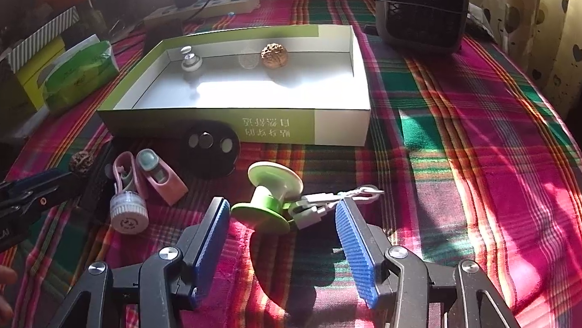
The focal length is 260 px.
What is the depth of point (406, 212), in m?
0.139
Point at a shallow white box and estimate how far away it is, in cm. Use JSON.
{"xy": [335, 126], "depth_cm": 16.8}
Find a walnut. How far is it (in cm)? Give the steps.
Location: (274, 55)
Edges: (261, 59), (287, 52)
Span in pixels = √((287 − 261)² + (59 − 52)²) = 27 px
Actual span ≈ 2.7 cm
Distance from the camera = focal length × actual span / span in pixels = 260 × 2.7 / 27 = 26.0 cm
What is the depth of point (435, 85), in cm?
22.3
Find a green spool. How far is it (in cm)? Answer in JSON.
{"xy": [270, 199], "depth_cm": 13.2}
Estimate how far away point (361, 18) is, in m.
0.361
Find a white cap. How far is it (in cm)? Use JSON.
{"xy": [129, 214], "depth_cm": 13.1}
